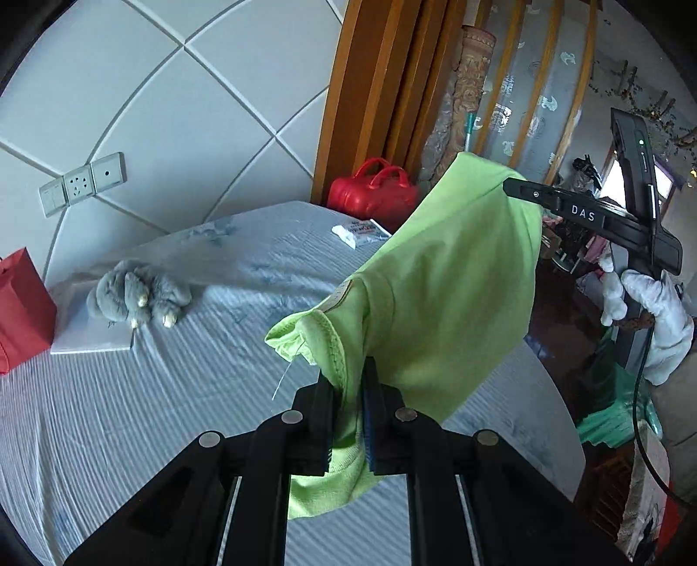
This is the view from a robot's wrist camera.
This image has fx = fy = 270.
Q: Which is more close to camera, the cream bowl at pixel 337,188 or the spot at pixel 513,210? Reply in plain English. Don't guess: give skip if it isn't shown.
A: skip
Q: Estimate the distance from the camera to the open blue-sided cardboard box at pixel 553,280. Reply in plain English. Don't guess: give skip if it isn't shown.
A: skip
